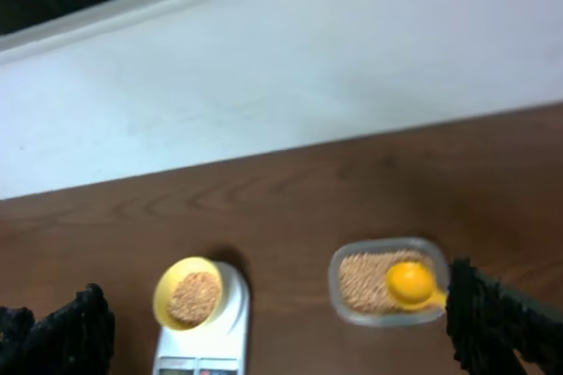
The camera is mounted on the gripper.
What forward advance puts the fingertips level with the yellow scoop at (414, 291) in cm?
29.8 centimeters.
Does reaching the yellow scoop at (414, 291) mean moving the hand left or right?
Right.
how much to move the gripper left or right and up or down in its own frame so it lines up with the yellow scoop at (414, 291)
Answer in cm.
20.5 centimeters right / 26.0 centimeters down.
